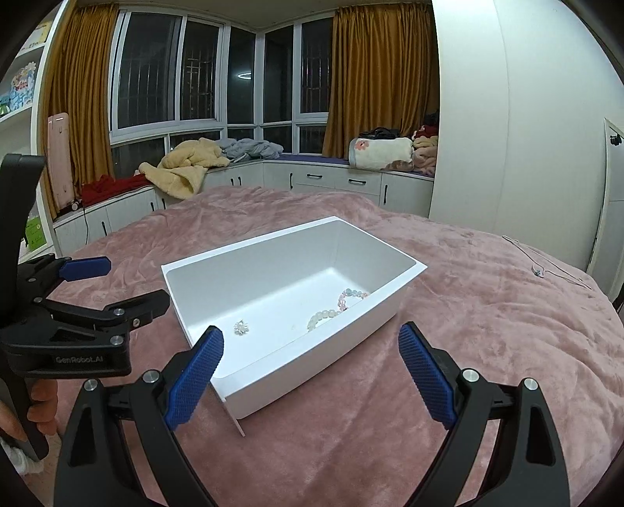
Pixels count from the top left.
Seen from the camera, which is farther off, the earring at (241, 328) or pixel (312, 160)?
pixel (312, 160)
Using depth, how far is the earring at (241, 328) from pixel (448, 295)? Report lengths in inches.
14.4
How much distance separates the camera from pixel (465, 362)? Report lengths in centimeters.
26.1
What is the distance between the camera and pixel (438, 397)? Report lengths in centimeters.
7.2
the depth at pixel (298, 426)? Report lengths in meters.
0.202
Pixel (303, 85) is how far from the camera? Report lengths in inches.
83.2
